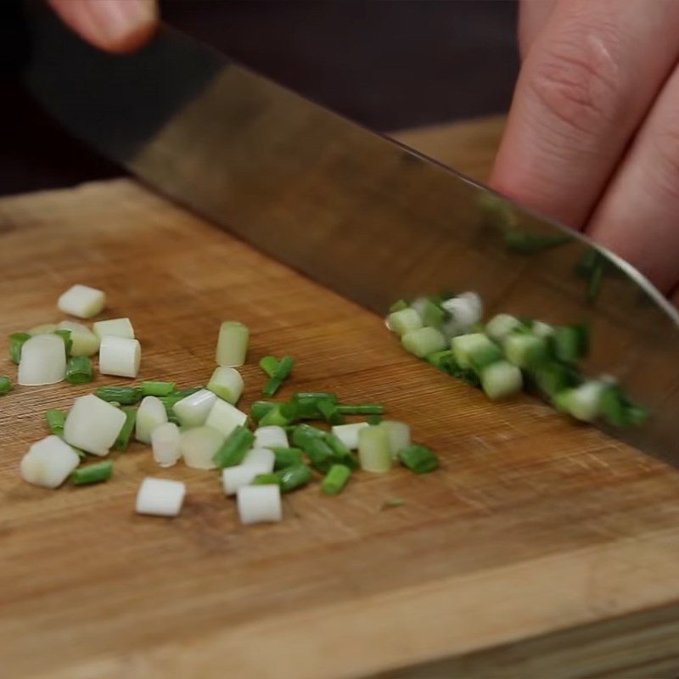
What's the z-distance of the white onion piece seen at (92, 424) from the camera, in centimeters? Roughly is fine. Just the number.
31
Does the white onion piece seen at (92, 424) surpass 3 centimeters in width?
no
